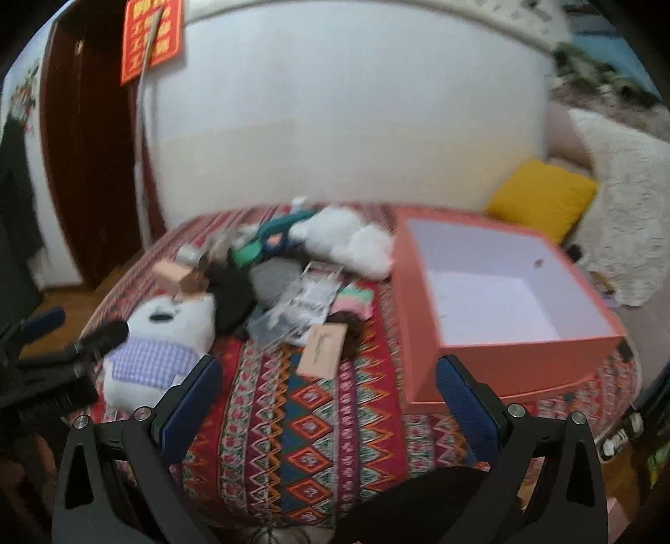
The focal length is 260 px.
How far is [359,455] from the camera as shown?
0.767 feet

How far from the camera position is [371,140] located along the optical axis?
0.79 m

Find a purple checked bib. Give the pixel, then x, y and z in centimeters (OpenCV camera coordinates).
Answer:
(159, 338), at (-21.1, 6.9, 26.3)

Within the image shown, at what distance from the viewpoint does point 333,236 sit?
1.595ft

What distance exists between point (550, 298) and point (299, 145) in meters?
0.86

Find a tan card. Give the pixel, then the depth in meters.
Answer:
(323,349), 0.341 meters

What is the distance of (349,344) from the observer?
356 millimetres

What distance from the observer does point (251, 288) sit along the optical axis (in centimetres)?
39.2

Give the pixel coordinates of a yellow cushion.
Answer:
(540, 197)

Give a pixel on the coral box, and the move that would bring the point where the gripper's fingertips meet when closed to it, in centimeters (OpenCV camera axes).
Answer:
(515, 360), offset (18.2, 4.1, 6.9)

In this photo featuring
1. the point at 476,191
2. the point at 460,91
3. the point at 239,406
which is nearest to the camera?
the point at 239,406

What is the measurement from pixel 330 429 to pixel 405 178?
85.9 centimetres

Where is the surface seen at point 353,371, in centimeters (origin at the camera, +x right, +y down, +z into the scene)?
(3.1, 11.8, 32.6)

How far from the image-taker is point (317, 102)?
717mm

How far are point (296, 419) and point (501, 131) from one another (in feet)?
3.68

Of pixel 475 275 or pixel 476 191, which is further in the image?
pixel 476 191

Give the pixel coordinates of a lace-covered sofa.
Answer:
(628, 217)

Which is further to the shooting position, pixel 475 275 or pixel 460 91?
pixel 460 91

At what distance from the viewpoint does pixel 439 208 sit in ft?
2.90

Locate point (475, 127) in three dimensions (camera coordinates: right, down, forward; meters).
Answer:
(0.542, -0.580, 0.721)

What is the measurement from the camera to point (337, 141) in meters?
0.80

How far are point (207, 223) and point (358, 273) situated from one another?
58.2cm
